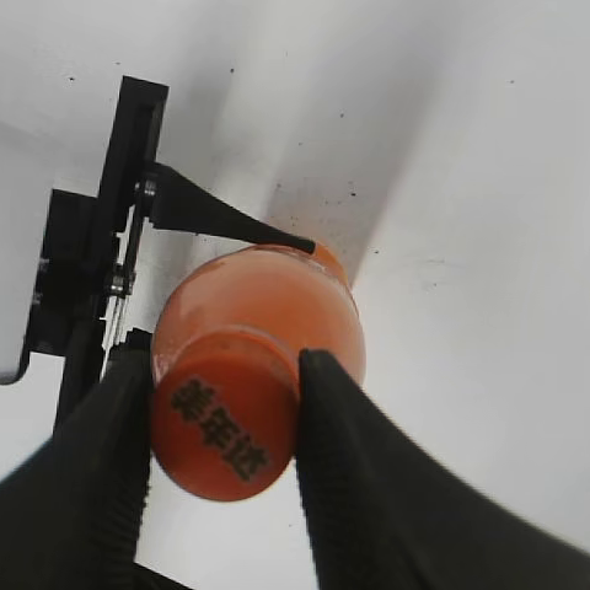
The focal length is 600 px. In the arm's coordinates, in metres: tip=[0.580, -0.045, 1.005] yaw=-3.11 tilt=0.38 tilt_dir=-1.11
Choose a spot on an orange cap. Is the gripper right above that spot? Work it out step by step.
Orange cap: at (224, 424)
Going straight down, the gripper lands at: (226, 399)
Error right in the image ≈ 0.001 m
Error up in the image ≈ -0.002 m
Image right, in the arm's axes = (cos(yaw), sin(yaw)) = (cos(-3.11), sin(-3.11)) = (-1.000, -0.032)
Image up, in the arm's axes = (-sin(yaw), cos(yaw)) = (0.032, -1.000)
Move = error right * image right + error up * image up = 0.001 * (-1.000, -0.032) + (-0.002) * (0.032, -1.000) = (-0.001, 0.002) m
New position = tip + move = (0.580, -0.045) + (-0.001, 0.002) = (0.579, -0.043) m
Length of the move = sqrt((-0.001)^2 + 0.002^2) = 0.002 m
Lined up (within 0.02 m)? 0.002 < 0.02, so yes
